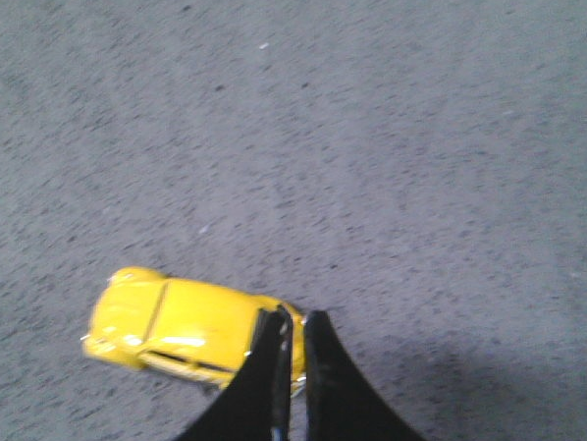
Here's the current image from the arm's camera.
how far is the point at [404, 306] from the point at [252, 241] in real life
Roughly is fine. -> They're about 0.09 m apart.
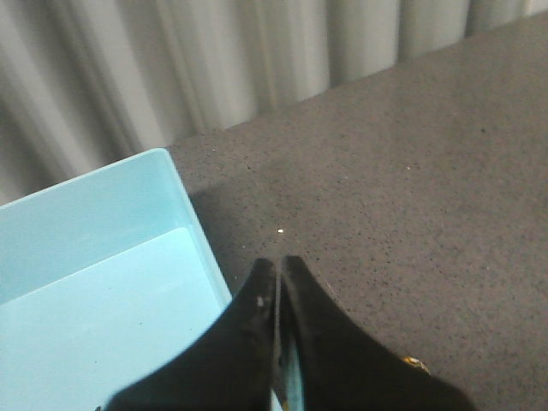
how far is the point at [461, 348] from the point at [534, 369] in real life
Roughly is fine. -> They're about 0.05 m apart.
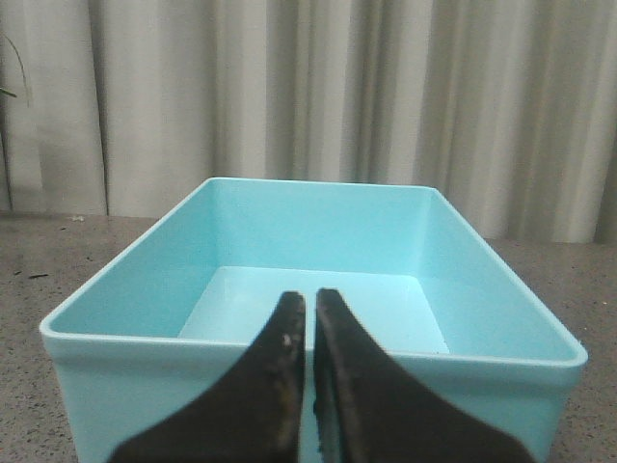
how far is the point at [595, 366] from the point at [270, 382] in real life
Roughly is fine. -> They're about 0.39 m apart.
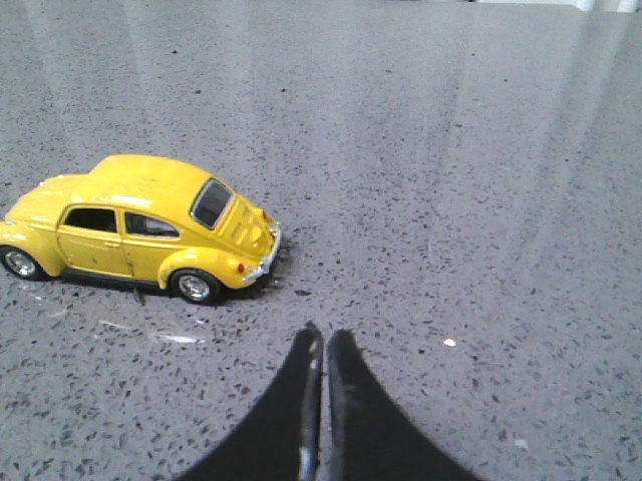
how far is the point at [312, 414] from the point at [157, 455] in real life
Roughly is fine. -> They're about 0.06 m apart.
